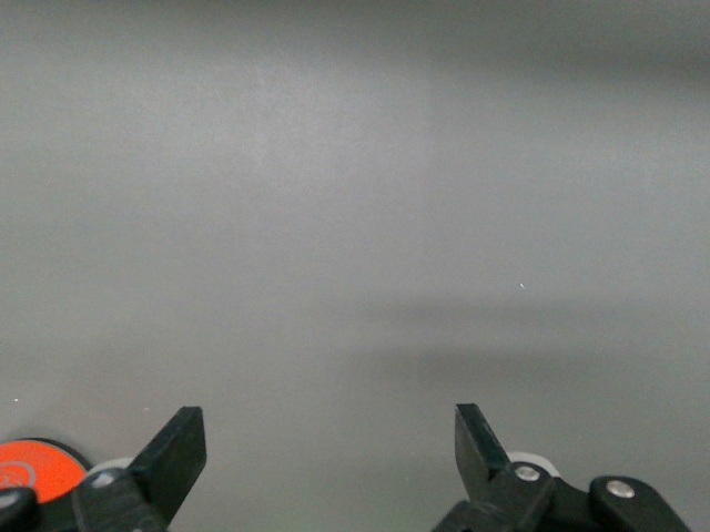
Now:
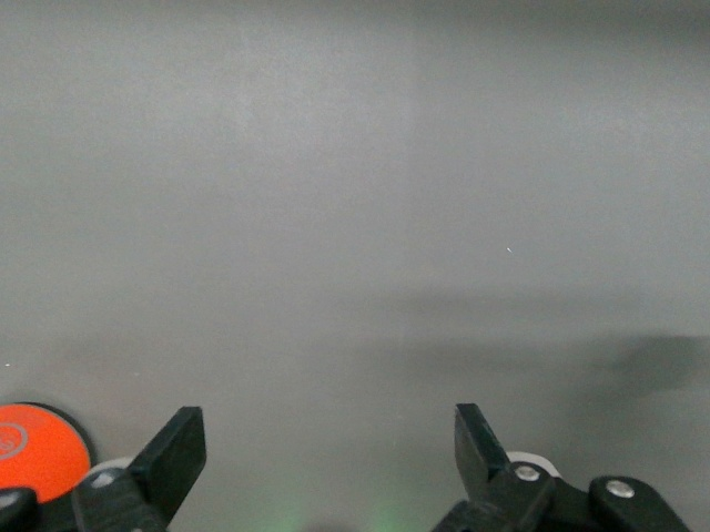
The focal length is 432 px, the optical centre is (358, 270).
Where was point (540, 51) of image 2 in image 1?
[552, 92]
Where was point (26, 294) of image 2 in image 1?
[36, 329]
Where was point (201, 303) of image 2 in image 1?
[213, 338]
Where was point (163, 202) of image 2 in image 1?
[177, 238]
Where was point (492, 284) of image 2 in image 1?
[505, 319]
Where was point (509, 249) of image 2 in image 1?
[522, 285]
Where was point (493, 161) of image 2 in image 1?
[505, 198]
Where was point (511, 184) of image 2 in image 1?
[524, 221]
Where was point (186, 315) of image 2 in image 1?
[199, 350]
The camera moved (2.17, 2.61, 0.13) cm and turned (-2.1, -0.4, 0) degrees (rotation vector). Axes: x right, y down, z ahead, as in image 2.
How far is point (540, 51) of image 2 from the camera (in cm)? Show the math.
Match in image 1: (552, 92)
Lens distortion: small
Without the rotation = (552, 92) rotated by (2.1, 0.4, 0) degrees = (559, 73)
Shift in y = 73 - 51 = 22 px
Pixels from centre = 73 - 270 = -197 px
Depth = (focal length * move down - pixels from centre * move ahead) / shift = (432 * 2.61 - (-197) * 0.13) / 22 = (1127.52 - (-25.61)) / 22 = 1153.13 / 22 = 52.4 cm
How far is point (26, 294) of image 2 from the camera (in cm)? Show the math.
Match in image 1: (36, 329)
Lens distortion: small
Without the rotation = (36, 329) rotated by (2.1, 0.4, 0) degrees = (42, 313)
Shift in y = 313 - 294 = 19 px
Pixels from centre = 313 - 270 = 43 px
Depth = (focal length * move down - pixels from centre * move ahead) / shift = (432 * 2.61 - 43 * 0.13) / 19 = (1127.52 - 5.59) / 19 = 1121.93 / 19 = 59.0 cm
